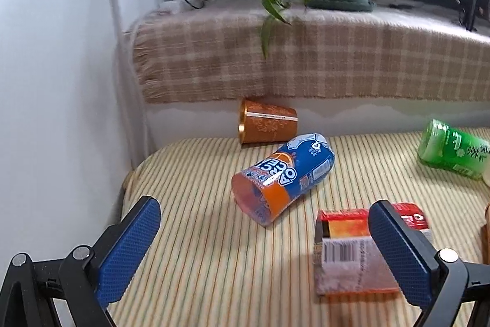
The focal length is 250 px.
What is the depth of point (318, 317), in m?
0.177
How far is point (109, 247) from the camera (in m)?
0.069
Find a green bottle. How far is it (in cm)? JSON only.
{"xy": [446, 148], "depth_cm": 29.9}
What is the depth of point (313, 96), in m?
0.403
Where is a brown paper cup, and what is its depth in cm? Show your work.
Position in the image: (263, 123)
Endpoints: (239, 121), (297, 121)
Size in pixels = 297 − 239 = 58 px
Real size ≈ 8.9 cm
Distance = focal length × real size / size in pixels = 250 × 8.9 / 58 = 38.4 cm
